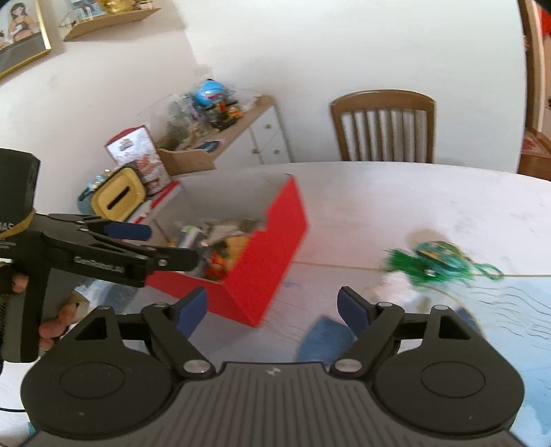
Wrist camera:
Estimate the distance between the camera and the spot at pixel (x=241, y=147).
=> About 0.921 m
Estimate the distance between the camera and the spot at pixel (x=216, y=342).
=> About 0.331 m
Estimate the distance between the camera and the spot at pixel (x=117, y=215).
=> About 0.647 m
